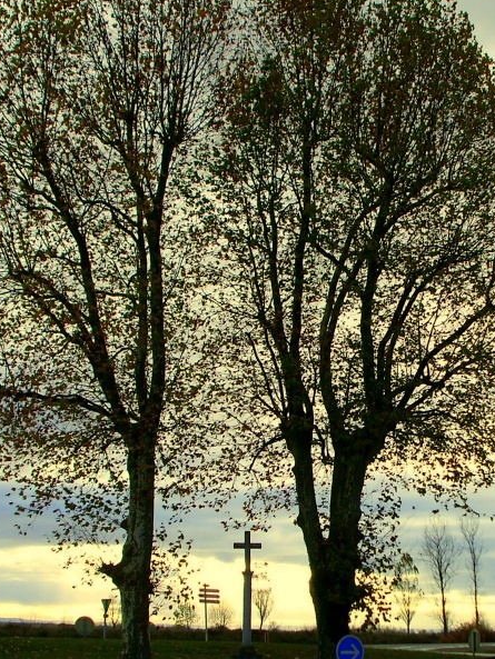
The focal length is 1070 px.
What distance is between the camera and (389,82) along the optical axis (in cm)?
3029

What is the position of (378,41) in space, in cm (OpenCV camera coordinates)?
(384, -843, 3107)

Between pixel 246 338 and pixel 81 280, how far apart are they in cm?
498

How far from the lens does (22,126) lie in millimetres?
30502

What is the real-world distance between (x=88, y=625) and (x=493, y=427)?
1363 centimetres

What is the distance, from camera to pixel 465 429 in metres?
29.6

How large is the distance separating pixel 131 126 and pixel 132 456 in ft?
32.4

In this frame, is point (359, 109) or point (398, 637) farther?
point (398, 637)

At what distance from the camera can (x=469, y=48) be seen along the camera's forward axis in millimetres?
30889

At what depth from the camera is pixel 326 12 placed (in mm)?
30439

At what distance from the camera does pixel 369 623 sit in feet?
95.7

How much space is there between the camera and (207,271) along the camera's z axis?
30.5m

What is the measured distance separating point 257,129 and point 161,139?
131 inches

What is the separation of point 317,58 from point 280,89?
1551mm

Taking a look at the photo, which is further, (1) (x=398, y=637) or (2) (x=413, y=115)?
(1) (x=398, y=637)

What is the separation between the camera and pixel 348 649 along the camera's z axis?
74.8 ft

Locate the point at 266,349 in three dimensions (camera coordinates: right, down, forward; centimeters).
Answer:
(54, 57, 3048)

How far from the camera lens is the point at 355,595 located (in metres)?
29.3

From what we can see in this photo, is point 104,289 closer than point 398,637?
Yes

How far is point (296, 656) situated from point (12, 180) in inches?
850

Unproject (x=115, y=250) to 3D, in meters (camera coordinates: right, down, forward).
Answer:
(-3.87, -2.31, 31.21)
